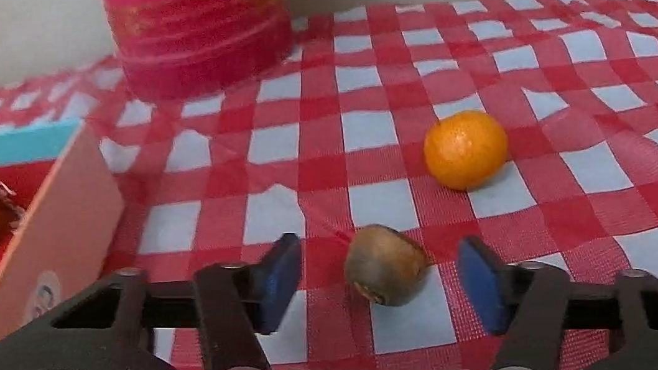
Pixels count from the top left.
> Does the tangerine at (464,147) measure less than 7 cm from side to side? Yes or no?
Yes
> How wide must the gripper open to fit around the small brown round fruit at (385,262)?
2.9 cm
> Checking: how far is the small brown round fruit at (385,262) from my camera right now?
16.0 cm
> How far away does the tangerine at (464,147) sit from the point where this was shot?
20.3 cm
